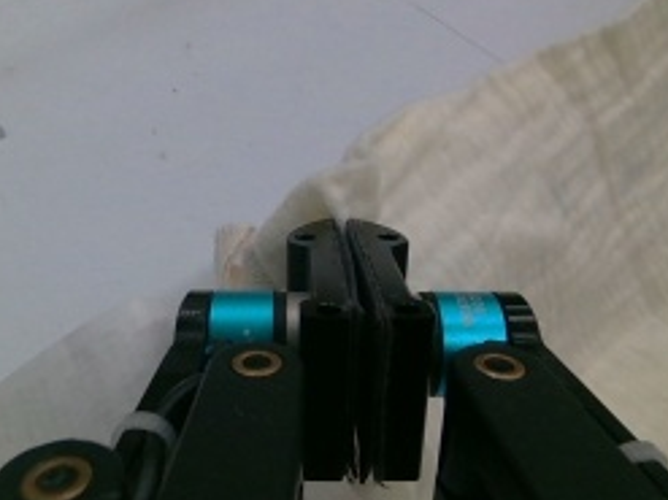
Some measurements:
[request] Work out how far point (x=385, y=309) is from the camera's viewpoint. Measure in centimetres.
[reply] 8.2 cm from the camera.
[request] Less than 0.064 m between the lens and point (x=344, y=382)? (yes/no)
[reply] No.
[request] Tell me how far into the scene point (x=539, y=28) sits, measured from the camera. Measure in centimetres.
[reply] I'd say 29.5 cm.
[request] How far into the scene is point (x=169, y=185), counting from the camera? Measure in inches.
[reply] Depth: 7.9 in.
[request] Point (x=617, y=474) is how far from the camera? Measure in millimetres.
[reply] The depth is 57 mm.
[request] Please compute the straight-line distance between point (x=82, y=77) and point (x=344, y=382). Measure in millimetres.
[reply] About 193 mm apart.
